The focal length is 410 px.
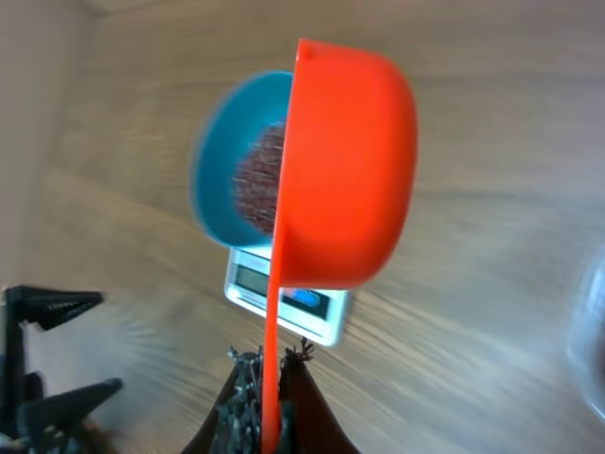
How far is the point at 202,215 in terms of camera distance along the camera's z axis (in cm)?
40.1

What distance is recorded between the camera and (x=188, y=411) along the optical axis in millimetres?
502

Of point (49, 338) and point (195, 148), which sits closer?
point (195, 148)

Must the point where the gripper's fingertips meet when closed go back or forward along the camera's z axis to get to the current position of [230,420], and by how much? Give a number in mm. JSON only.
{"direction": "back", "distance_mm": 32}

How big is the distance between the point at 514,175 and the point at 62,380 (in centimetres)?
76.9

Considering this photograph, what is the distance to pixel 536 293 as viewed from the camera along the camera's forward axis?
12.26 inches

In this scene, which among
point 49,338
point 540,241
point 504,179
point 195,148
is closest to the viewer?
point 540,241

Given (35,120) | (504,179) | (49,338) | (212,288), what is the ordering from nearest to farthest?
(504,179), (212,288), (49,338), (35,120)

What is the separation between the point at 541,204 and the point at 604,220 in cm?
4.0

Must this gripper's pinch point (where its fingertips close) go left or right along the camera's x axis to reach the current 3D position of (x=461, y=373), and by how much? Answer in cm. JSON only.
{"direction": "right", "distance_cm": 13.1}

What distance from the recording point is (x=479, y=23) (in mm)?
378

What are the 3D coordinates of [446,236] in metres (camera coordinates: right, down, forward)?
(0.123, 0.008, 0.358)

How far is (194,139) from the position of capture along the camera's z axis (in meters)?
0.603

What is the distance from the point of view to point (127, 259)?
0.648 metres

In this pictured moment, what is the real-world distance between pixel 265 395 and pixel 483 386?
30.4cm

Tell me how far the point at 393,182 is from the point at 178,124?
0.600 m

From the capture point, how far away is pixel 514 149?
0.339m

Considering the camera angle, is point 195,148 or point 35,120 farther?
point 35,120

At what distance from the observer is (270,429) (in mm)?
64

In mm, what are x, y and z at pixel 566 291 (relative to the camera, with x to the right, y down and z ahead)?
(188, 46, 301)

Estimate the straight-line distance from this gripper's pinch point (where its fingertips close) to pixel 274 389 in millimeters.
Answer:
26

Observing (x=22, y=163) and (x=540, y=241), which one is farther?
(x=22, y=163)

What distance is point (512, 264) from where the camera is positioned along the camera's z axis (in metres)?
0.325

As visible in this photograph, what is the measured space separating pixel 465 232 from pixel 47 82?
947mm

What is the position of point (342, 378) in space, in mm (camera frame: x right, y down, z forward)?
(37, 143, 389)

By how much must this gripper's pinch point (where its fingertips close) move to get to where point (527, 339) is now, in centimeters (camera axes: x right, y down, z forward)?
(17.0, 4.9, 21.4)

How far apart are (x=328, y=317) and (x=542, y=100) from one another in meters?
0.257
